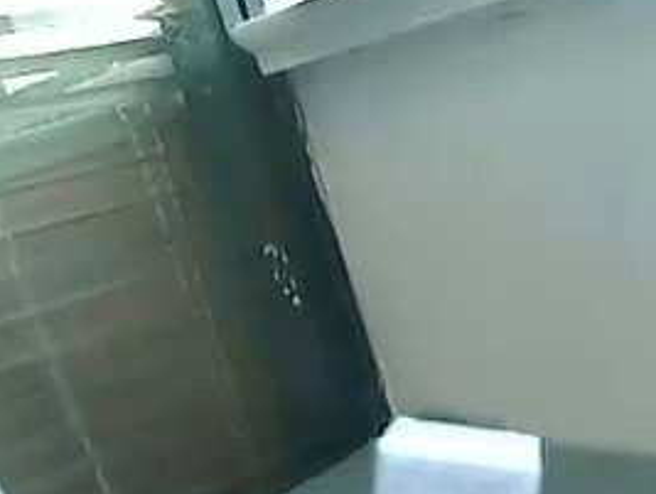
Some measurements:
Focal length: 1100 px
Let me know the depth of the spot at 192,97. 28.0 inches
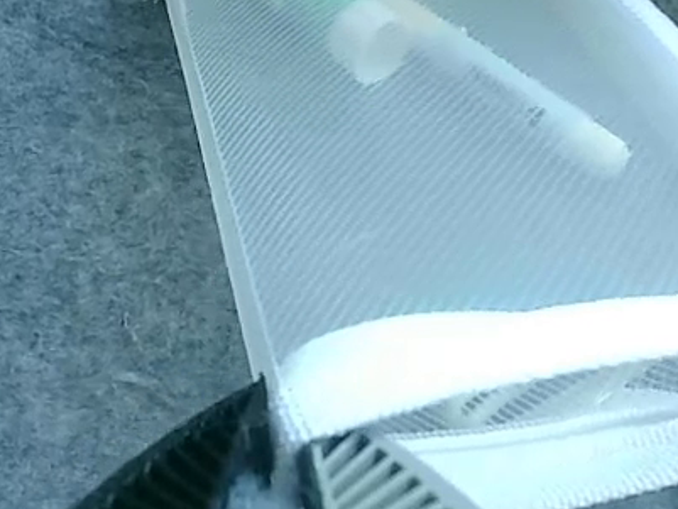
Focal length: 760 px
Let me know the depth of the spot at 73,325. 9.9 inches
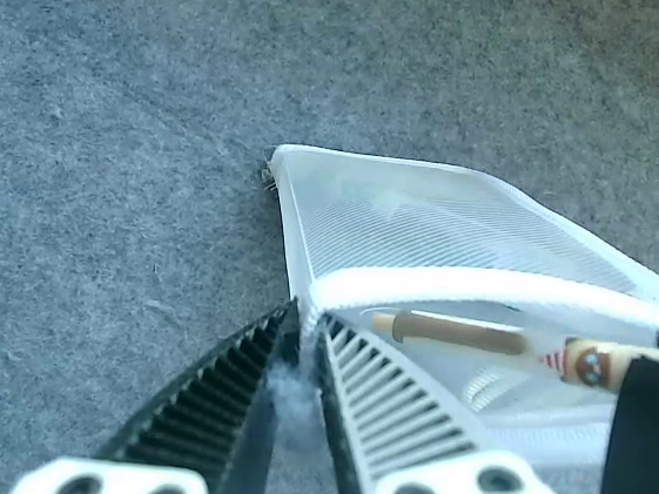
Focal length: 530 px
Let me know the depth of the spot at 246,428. 3.6 inches
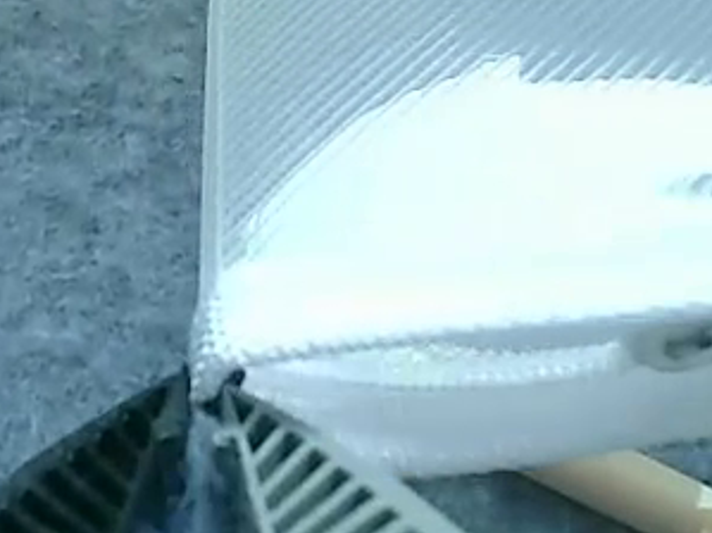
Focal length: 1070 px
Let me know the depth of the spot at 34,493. 4.1 inches
